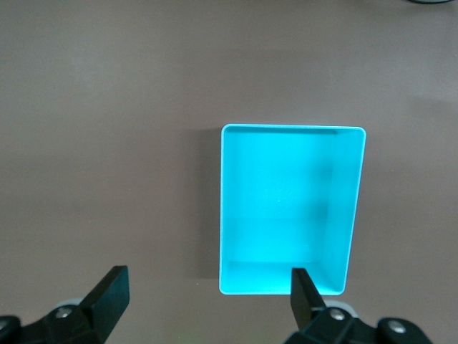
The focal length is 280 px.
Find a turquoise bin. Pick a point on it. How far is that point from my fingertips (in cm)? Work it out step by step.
Where the fingertips would meet: pixel (212, 274), depth ≈ 16.4 cm
Turquoise bin: pixel (290, 177), depth ≈ 57.5 cm
Ahead = object depth − fingertip depth = 57.5 − 16.4 = 41.1 cm
Right of the fingertips ≈ 13.4 cm
Down from the fingertips ≈ -5.1 cm
Total distance = √(ahead² + right² + down²) = √(41.1² + 13.4² + (-5.1)²) = 43.5 cm
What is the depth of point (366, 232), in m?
0.604
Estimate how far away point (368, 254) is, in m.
0.615
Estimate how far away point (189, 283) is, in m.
0.627
